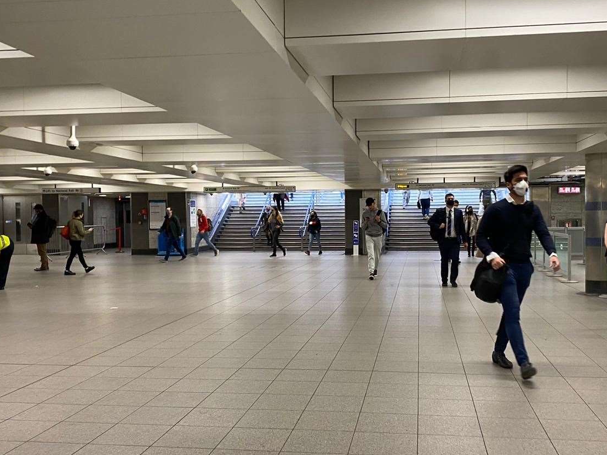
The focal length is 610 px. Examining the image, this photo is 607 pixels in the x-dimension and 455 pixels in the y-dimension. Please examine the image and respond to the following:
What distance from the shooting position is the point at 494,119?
33.9 ft

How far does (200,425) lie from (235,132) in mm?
6189

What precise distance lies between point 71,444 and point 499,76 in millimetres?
6345

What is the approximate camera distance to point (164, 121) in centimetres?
930

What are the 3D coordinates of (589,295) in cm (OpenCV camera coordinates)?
(532, 126, 1111)

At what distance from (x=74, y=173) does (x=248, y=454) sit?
56.0ft

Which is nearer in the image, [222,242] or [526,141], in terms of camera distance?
[526,141]

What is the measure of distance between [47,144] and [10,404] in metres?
7.87

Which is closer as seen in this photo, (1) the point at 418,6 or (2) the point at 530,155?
(1) the point at 418,6

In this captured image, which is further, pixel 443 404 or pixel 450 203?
pixel 450 203

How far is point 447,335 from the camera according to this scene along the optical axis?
728 cm

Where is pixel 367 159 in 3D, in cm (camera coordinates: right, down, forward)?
(146, -155, 1377)

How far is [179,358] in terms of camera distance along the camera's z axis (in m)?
6.25

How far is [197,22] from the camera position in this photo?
4.29 meters

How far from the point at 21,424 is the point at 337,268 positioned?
45.5 ft

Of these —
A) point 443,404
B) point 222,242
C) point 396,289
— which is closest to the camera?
point 443,404

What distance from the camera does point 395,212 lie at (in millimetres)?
34494

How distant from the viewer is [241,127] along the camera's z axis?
915cm

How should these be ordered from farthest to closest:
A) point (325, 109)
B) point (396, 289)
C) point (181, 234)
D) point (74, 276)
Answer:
point (181, 234)
point (74, 276)
point (396, 289)
point (325, 109)

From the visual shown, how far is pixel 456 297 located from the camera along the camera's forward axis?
10.9 m

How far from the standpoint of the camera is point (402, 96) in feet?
25.4

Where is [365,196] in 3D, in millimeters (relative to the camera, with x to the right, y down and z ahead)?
(2650, -1326, 25664)

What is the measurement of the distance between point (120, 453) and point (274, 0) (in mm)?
3520
